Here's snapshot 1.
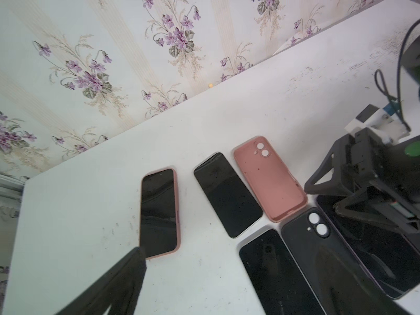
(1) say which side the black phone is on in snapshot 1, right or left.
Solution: right
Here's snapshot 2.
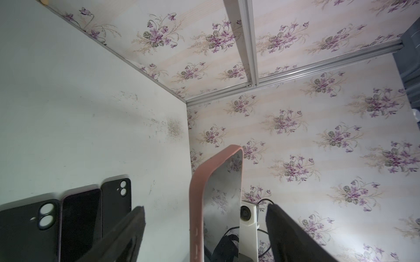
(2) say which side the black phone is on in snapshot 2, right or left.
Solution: left
